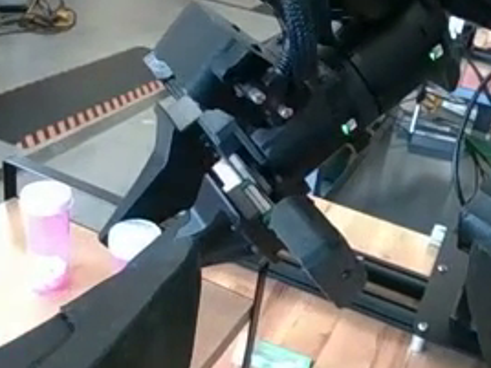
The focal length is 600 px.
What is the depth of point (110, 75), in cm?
331.3
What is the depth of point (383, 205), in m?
2.185
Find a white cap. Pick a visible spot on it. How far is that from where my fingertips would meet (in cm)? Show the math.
Where the fingertips would meet: at (346, 269), depth ≈ 11.0 cm
White cap: at (44, 196), depth ≈ 33.1 cm
Forward = object depth - fingertip depth = 33.1 - 11.0 = 22.1 cm
Right of the fingertips ≈ -14.8 cm
Down from the fingertips ≈ -0.2 cm
Distance = √(forward² + right² + down²) = √(22.1² + (-14.8)² + (-0.2)²) = 26.6 cm
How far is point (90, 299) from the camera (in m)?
0.079
